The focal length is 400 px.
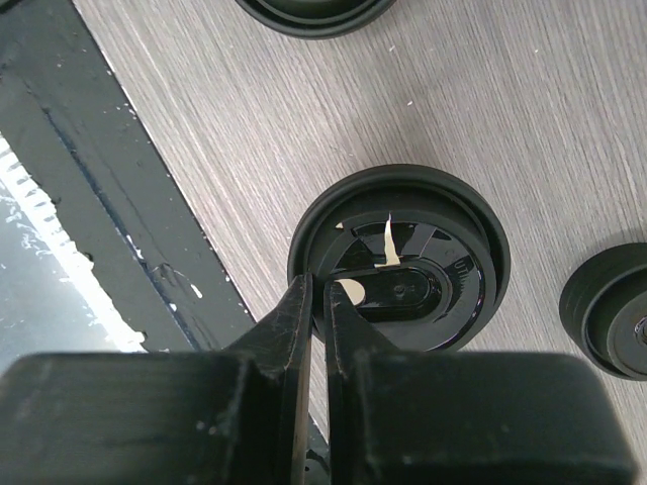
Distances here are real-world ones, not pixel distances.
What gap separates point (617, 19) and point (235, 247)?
0.280 metres

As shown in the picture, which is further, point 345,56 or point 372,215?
point 345,56

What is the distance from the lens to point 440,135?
25.7 centimetres

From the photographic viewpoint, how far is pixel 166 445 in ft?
0.099

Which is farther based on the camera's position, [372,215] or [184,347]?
[184,347]

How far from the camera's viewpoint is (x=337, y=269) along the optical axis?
14.4 centimetres

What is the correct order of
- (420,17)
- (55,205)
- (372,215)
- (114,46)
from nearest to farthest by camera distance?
(372,215)
(420,17)
(114,46)
(55,205)

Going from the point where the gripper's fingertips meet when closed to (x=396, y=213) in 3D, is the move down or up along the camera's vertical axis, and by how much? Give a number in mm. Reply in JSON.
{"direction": "up", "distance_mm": 27}

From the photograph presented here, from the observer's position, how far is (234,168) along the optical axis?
281 mm

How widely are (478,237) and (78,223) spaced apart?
0.301 metres

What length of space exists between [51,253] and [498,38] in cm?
36.3

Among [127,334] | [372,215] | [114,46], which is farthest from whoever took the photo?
[127,334]

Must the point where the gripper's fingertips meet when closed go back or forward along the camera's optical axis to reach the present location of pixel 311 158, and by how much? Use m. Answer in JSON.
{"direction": "forward", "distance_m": 0.123}

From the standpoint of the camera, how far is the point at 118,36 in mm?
260

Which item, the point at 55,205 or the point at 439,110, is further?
the point at 55,205

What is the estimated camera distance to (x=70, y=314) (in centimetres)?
33.8

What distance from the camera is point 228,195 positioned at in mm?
288

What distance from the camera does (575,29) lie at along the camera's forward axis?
0.228 metres

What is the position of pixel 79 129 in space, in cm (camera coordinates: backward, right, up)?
(-28.5, -17.9, 8.2)

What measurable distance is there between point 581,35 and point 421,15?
9.4cm

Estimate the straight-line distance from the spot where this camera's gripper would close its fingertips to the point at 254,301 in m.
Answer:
0.177

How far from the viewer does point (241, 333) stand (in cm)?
32.7

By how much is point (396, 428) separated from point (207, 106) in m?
0.272

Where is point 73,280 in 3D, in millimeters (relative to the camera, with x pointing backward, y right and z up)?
(-326, -209, -32)

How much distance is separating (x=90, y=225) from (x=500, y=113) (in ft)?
1.011

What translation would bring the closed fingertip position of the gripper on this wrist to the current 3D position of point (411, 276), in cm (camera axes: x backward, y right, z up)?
(0.7, 3.4, 0.6)

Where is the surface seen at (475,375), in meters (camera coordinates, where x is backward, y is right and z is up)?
(-0.033, 0.013, -0.011)
